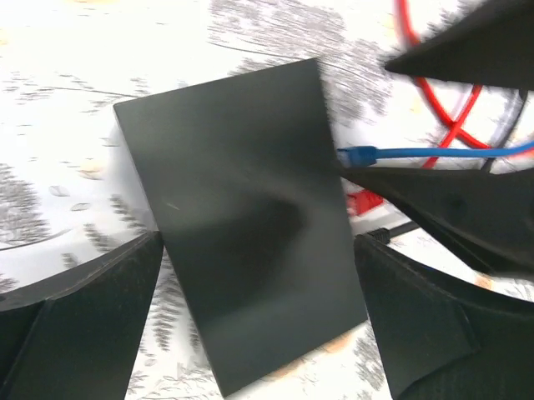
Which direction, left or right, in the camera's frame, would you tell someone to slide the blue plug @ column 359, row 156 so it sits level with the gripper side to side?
Left
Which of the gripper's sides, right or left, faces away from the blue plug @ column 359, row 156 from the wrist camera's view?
Left
